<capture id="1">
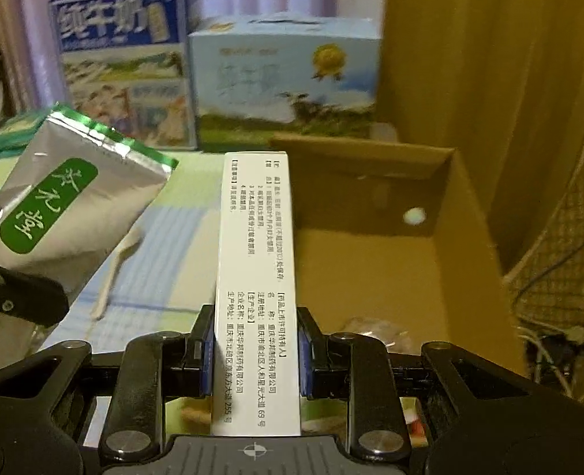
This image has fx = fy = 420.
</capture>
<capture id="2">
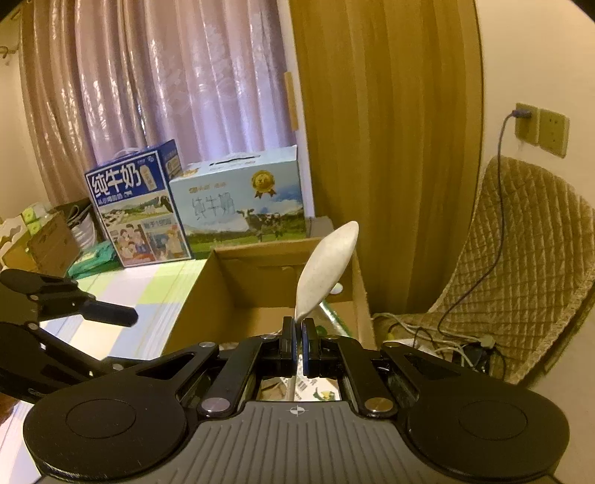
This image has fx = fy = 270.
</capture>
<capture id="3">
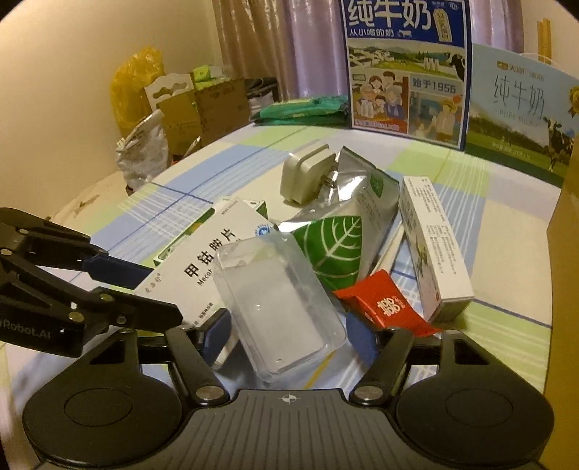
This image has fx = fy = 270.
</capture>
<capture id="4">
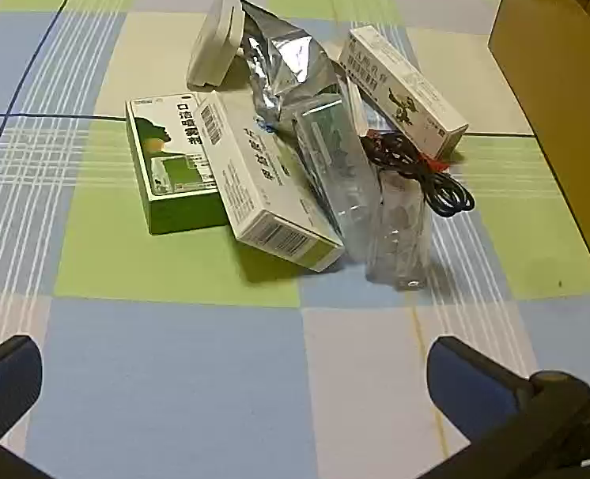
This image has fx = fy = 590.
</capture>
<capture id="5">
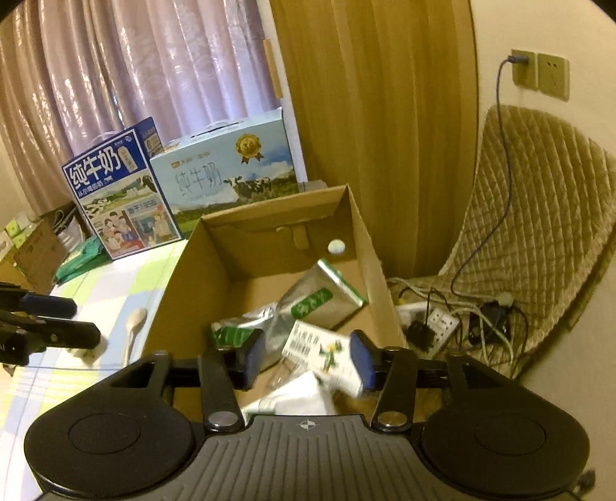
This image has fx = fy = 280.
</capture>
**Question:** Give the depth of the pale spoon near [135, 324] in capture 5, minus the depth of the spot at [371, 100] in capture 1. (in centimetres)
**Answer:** -18.8 cm

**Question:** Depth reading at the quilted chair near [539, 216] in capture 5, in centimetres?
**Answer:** about 43.3 cm

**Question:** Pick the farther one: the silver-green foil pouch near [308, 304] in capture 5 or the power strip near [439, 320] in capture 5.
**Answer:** the power strip

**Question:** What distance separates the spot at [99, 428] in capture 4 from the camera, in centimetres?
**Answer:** about 28.0 cm

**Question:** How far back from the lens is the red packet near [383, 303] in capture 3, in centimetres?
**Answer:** about 16.9 cm

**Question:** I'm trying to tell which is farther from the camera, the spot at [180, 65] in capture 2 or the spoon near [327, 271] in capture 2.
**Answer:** the spot at [180, 65] in capture 2

